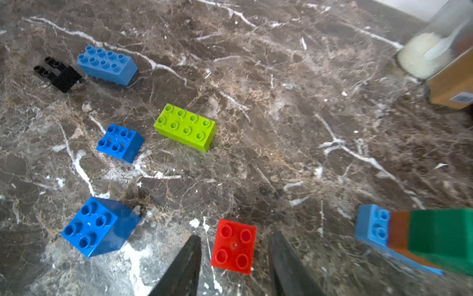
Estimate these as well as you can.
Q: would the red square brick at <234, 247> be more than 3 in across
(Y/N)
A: N.
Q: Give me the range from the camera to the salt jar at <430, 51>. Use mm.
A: That's 227 mm.
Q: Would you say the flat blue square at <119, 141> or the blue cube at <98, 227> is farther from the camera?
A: The flat blue square is the more distant one.
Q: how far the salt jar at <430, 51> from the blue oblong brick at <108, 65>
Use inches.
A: My estimate is 17.2 in.
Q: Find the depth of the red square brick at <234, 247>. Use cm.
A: I'd say 13.2 cm.
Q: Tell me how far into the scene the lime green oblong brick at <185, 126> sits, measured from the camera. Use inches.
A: Close to 7.3 in.
